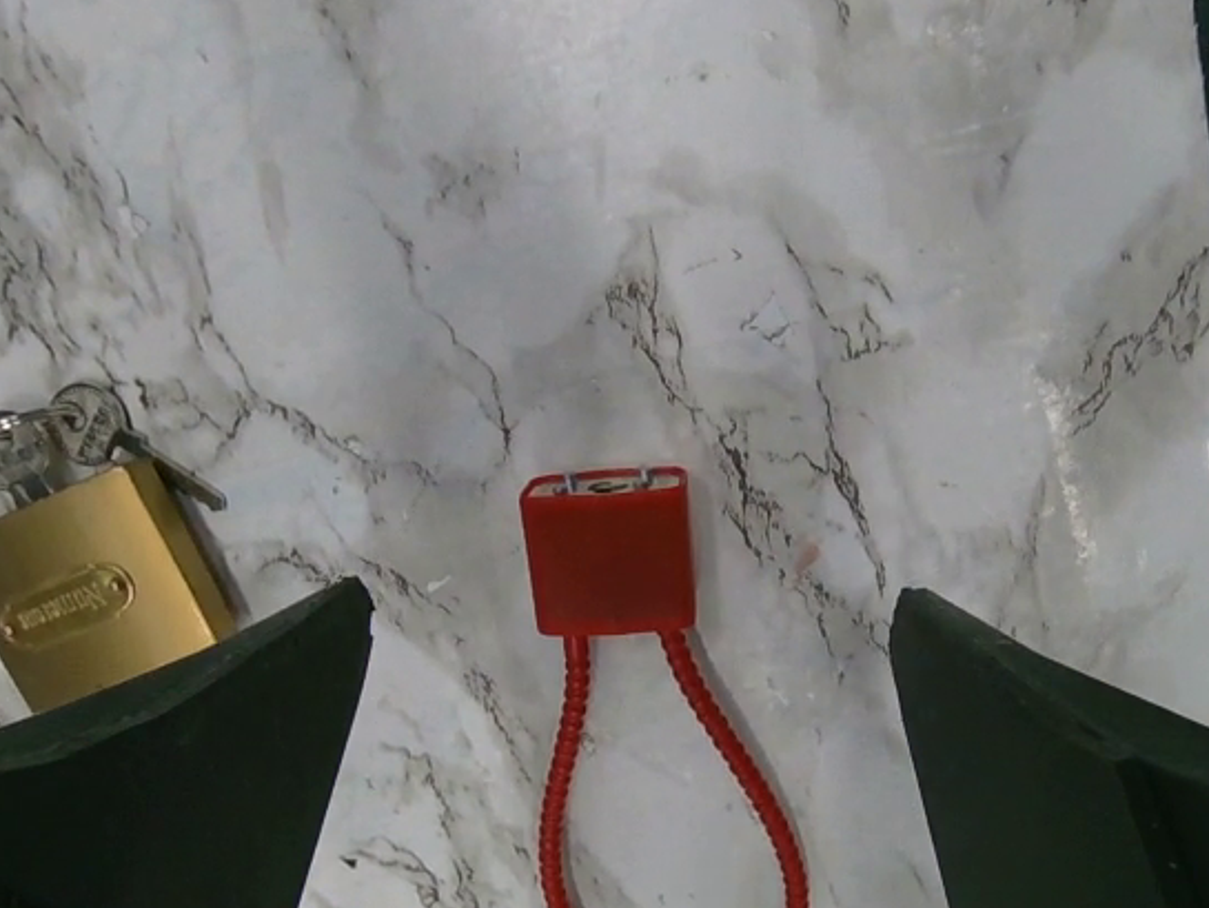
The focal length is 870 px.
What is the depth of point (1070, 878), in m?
0.086
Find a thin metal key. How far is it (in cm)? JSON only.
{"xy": [7, 447], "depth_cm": 20.3}
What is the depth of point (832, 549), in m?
0.187
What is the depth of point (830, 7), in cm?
16.2
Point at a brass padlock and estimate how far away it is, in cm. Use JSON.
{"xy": [92, 587], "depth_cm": 19.3}
